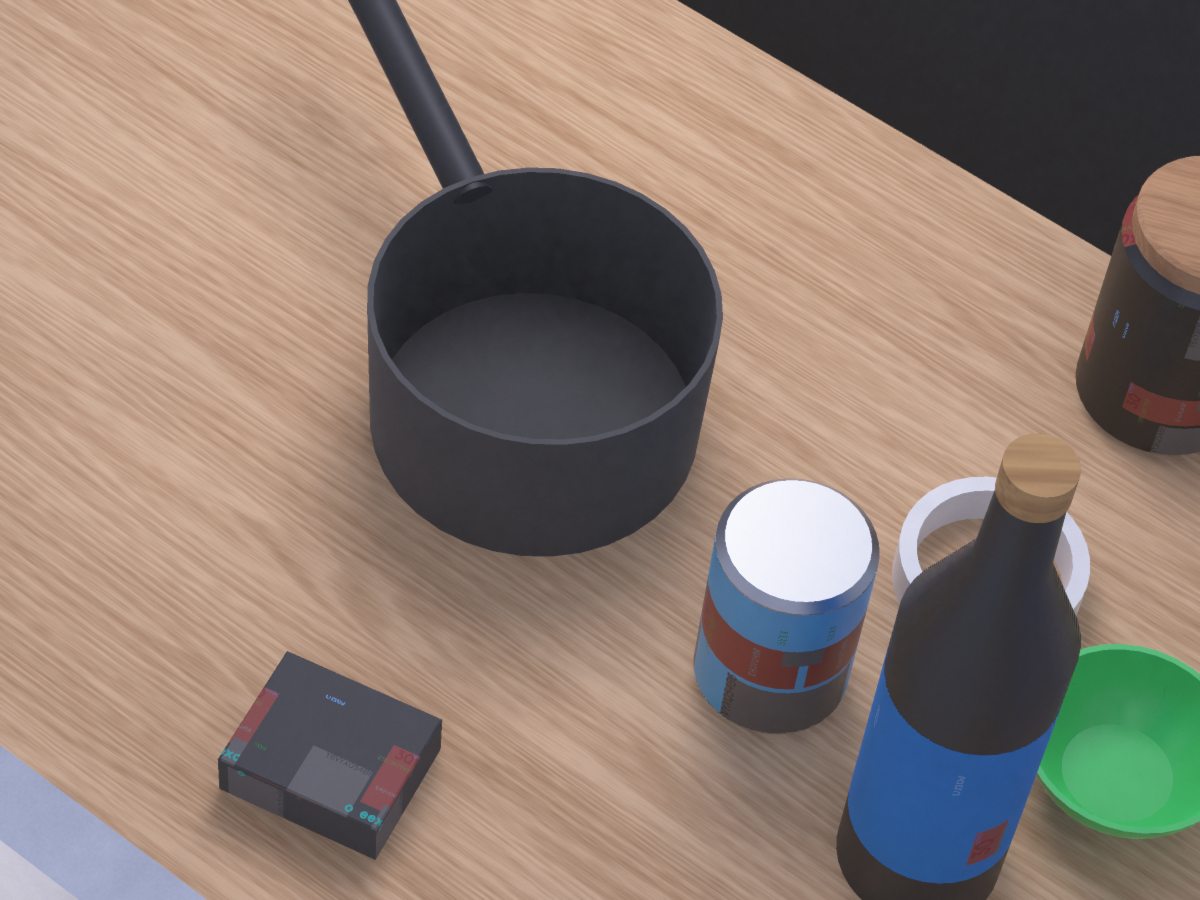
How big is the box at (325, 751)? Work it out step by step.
Real size: about 8.3 cm
Edge pixels: (246, 716), (414, 792)
Size in the image = sqrt((414 - 246)^2 + (792 - 716)^2) = 184 px
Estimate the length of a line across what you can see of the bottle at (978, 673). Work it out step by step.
Real size: about 7.5 cm
Edge pixels: (887, 648), (1064, 697)
Size in the image = sqrt((1064 - 887)^2 + (697 - 648)^2) = 184 px
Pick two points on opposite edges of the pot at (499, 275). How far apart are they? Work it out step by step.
Real size: about 16.6 cm
Edge pixels: (368, 282), (711, 265)
Size in the image = sqrt((711 - 368)^2 + (282 - 265)^2) = 343 px
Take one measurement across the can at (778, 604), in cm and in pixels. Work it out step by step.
Real size: about 7.2 cm
Edge pixels: (705, 590), (863, 622)
Size in the image = sqrt((863 - 705)^2 + (622 - 590)^2) = 161 px
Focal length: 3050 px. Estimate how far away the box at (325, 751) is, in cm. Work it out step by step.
Distance from the camera = focal length * real size / size in the image = 3050 * 8.3 / 184 = 137.6 cm
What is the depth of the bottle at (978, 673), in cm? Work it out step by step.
Distance from the camera = focal length * real size / size in the image = 3050 * 7.5 / 184 = 124.3 cm
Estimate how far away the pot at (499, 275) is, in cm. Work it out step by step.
Distance from the camera = focal length * real size / size in the image = 3050 * 16.6 / 343 = 147.6 cm
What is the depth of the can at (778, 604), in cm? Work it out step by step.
Distance from the camera = focal length * real size / size in the image = 3050 * 7.2 / 161 = 136.4 cm
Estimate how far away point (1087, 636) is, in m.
1.478
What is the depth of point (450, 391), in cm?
153.3
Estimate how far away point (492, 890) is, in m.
1.373
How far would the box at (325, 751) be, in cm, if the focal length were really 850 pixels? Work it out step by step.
Distance from the camera = focal length * real size / size in the image = 850 * 8.3 / 184 = 38.3 cm
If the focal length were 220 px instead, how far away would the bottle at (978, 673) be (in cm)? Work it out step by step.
Distance from the camera = focal length * real size / size in the image = 220 * 7.5 / 184 = 9.0 cm
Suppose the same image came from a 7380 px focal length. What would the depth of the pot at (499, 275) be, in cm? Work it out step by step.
Distance from the camera = focal length * real size / size in the image = 7380 * 16.6 / 343 = 357.2 cm
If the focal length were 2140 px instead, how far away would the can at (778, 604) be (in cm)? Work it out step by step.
Distance from the camera = focal length * real size / size in the image = 2140 * 7.2 / 161 = 95.7 cm
